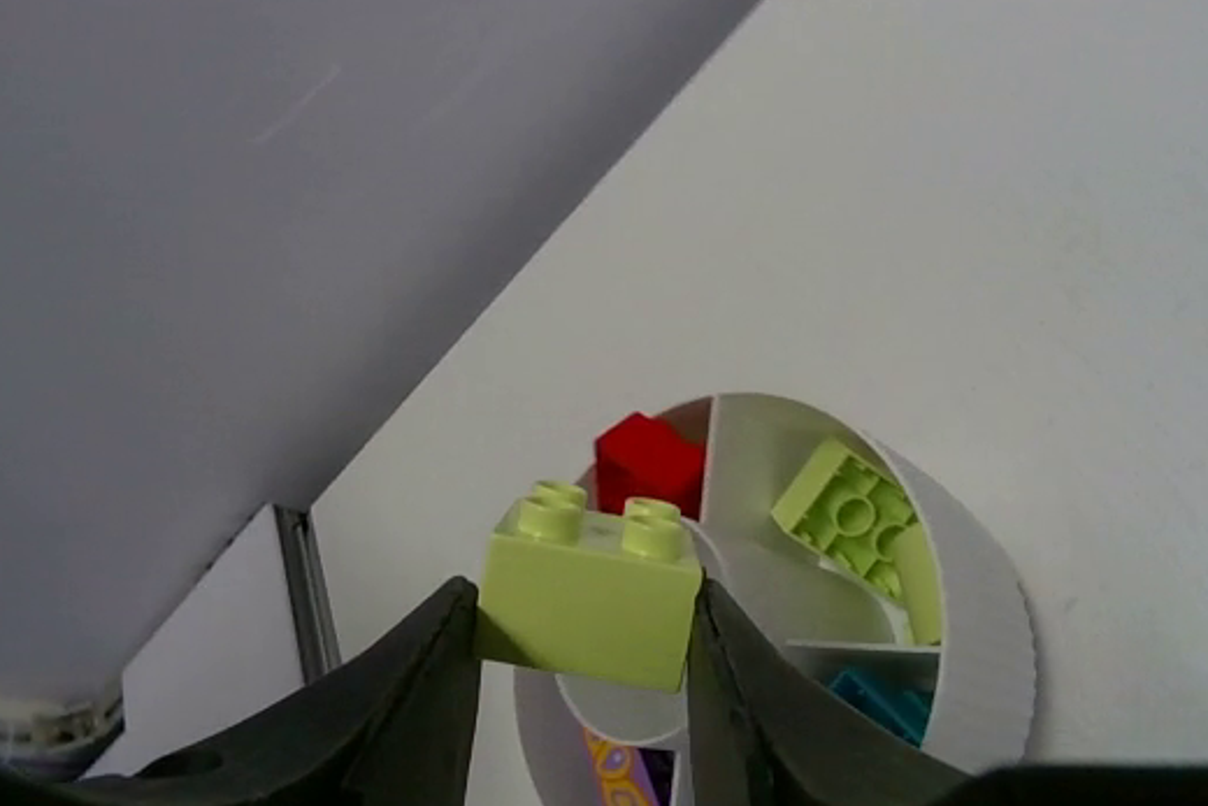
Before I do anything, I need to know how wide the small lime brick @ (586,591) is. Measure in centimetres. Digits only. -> 3.1
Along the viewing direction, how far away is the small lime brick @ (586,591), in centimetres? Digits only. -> 13.4
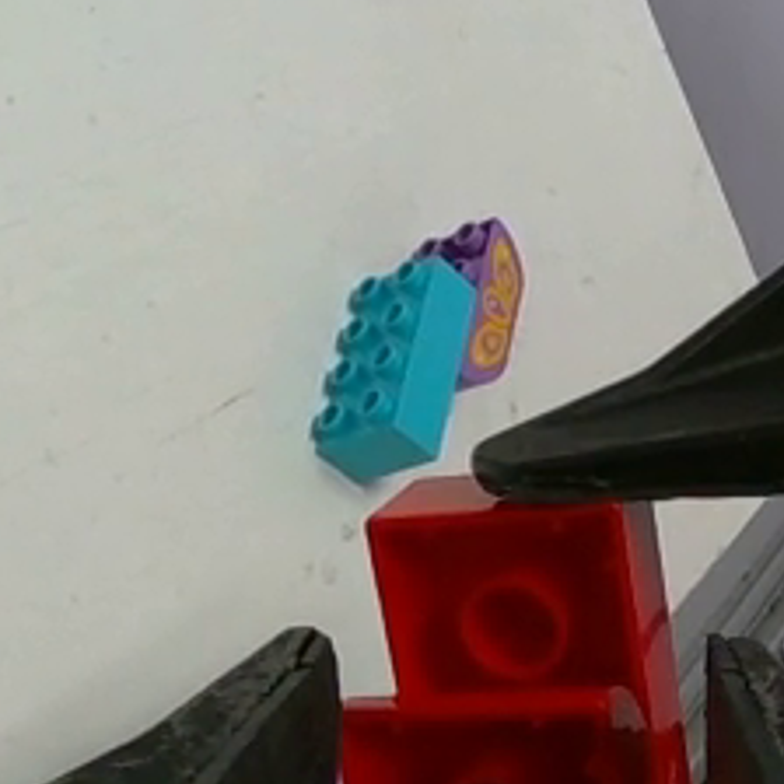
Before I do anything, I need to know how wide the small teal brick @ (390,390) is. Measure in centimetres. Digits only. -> 3.5
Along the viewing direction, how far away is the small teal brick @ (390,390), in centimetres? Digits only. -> 39.0
